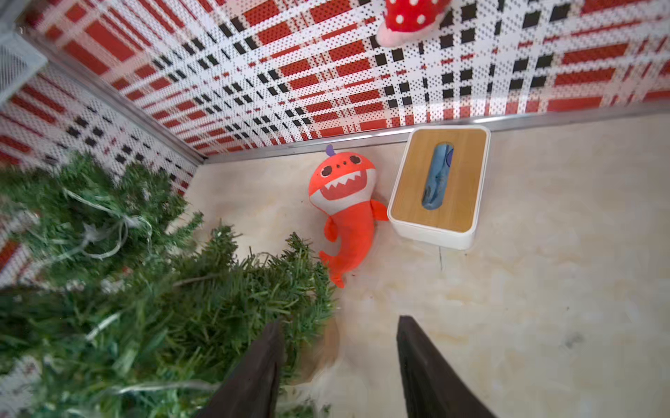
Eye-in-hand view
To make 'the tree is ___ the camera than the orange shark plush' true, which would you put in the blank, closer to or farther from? closer to
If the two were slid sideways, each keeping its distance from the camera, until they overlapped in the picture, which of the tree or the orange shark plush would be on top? the tree
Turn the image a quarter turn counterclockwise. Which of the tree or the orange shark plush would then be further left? the orange shark plush
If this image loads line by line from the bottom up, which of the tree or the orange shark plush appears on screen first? the tree
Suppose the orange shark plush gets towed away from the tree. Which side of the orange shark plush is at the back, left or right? left
